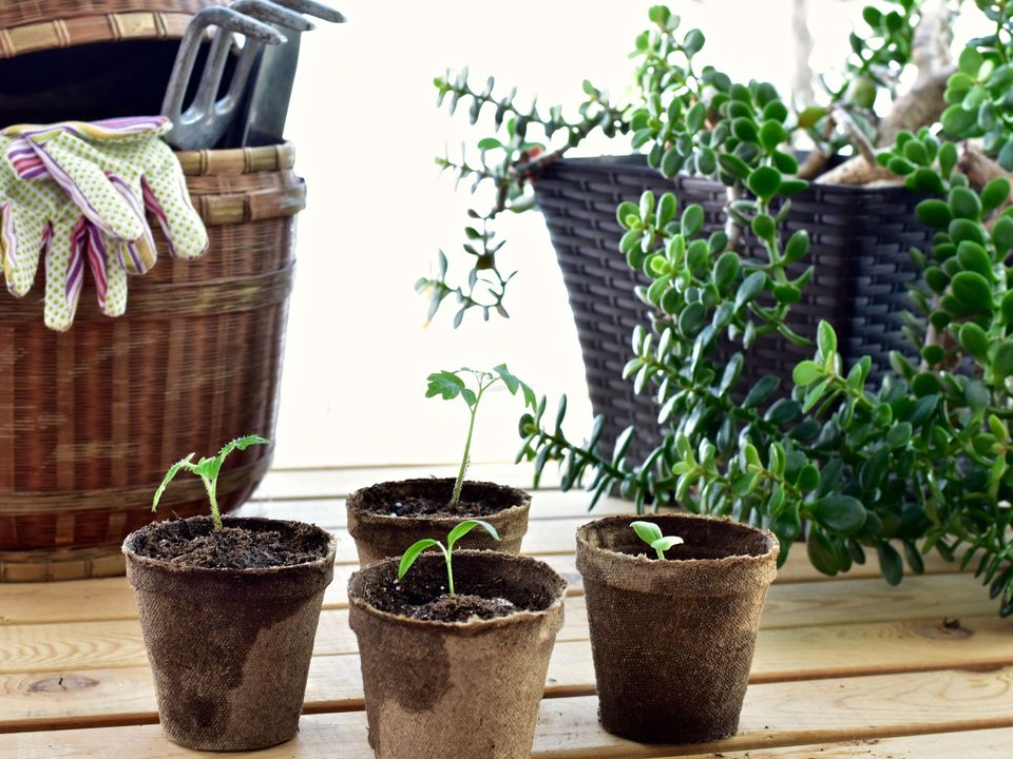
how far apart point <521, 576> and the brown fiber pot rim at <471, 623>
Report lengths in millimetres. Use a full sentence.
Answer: Between point <521, 576> and the brown fiber pot rim at <471, 623>, the distance is 72 mm.
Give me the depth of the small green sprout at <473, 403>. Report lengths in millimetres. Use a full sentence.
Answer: Looking through the camera, the small green sprout at <473, 403> is about 949 mm away.
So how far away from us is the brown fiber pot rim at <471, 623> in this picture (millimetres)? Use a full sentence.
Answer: The z-distance from the camera to the brown fiber pot rim at <471, 623> is 811 mm.
